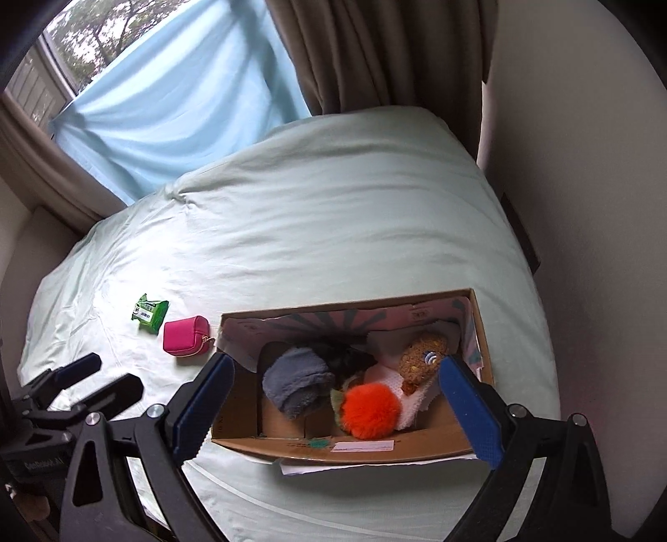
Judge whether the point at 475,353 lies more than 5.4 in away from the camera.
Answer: Yes
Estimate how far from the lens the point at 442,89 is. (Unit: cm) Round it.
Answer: Approx. 56 cm
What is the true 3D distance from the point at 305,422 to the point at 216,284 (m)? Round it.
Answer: Approx. 0.32 m
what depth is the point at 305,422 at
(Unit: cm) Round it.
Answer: Approx. 32 cm
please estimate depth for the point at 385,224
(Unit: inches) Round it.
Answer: Approx. 17 in
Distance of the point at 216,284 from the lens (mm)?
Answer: Approx. 486 mm
